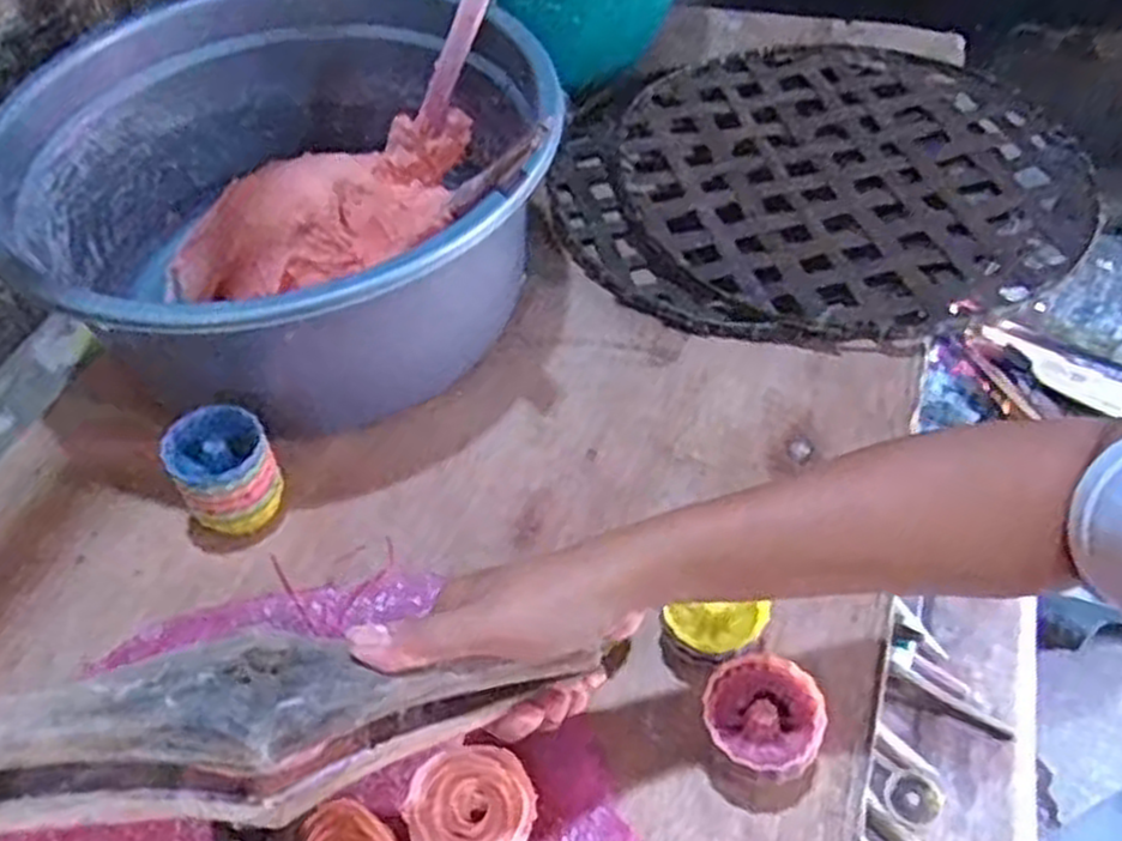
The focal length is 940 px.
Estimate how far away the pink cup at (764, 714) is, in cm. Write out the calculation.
Opposite edges: (702, 716), (828, 717)
True span ~ 6.9 cm
Span in pixels = sqrt((828 - 702)**2 + (717 - 716)**2) = 126 px
Depth = focal length * true span / span in pixels = 940 * 6.9 / 126 = 51.5 cm
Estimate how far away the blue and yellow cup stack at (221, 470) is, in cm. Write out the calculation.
Opposite edges: (195, 409), (256, 532)
True span ~ 9.1 cm
Span in pixels = sqrt((256 - 195)**2 + (532 - 409)**2) = 137 px
Depth = focal length * true span / span in pixels = 940 * 9.1 / 137 = 62.4 cm
